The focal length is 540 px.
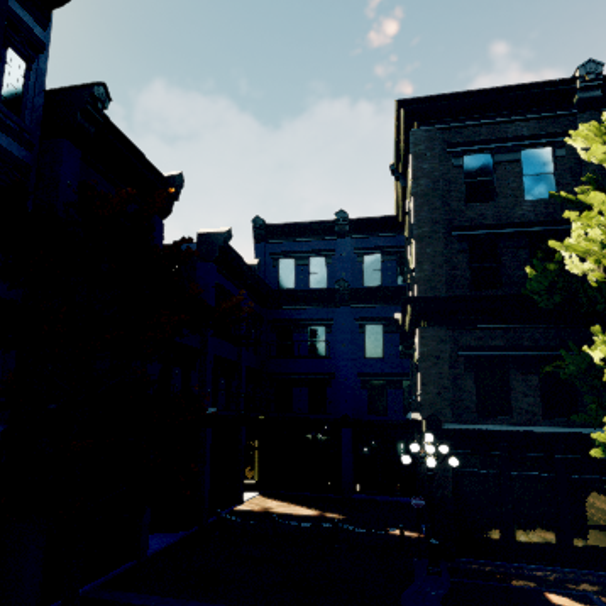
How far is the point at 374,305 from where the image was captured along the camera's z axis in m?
30.3

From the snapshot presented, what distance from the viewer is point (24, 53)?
11.0 metres

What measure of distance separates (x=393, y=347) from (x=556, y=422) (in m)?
12.9

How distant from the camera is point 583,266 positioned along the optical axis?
1450 cm

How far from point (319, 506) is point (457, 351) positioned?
40.0 feet

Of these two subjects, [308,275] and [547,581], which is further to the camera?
[308,275]

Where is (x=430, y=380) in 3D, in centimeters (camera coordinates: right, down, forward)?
(394, 244, 1791)

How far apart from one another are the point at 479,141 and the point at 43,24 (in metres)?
14.0

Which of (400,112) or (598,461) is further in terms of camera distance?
(400,112)

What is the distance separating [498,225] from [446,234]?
1.60 meters

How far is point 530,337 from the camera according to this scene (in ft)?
58.9

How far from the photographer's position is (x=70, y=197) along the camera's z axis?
38.1ft

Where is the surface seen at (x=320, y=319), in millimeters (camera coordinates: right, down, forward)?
(833, 883, 30551)

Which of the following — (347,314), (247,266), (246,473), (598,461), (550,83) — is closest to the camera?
(598,461)

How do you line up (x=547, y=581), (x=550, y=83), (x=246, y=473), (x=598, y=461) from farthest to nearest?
(x=246, y=473), (x=550, y=83), (x=598, y=461), (x=547, y=581)

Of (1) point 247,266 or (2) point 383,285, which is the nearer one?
(1) point 247,266

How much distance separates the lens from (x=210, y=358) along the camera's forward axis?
68.8 feet

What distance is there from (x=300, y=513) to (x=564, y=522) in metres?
10.9

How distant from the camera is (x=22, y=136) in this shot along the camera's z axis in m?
10.7

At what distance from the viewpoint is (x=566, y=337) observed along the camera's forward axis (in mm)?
17811

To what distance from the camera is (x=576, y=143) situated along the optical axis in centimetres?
1384

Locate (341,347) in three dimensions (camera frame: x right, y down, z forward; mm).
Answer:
(1911, 2430, 30041)

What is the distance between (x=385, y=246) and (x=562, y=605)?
20.1m
